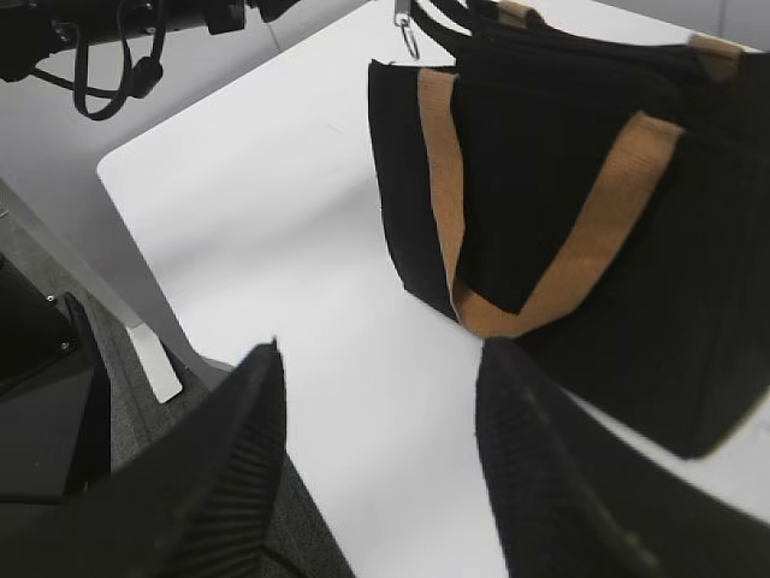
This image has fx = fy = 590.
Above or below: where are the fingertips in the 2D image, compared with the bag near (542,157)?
Below
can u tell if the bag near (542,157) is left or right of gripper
Right
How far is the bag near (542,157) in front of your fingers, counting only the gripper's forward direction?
18.9 cm
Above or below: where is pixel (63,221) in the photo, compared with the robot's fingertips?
Above
